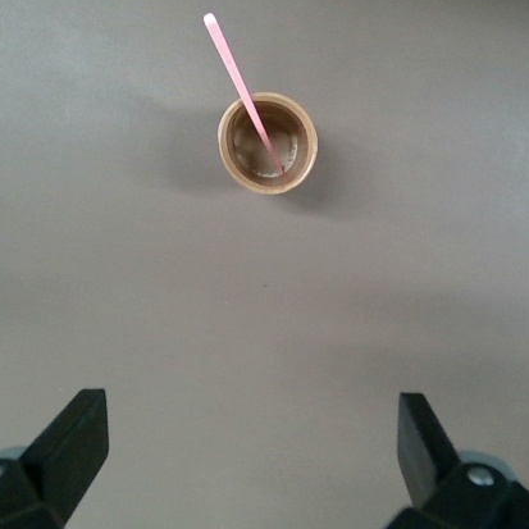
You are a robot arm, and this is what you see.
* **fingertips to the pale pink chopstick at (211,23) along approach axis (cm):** 16.1
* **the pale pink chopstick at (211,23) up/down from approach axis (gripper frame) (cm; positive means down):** -16.5
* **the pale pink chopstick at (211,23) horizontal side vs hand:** left
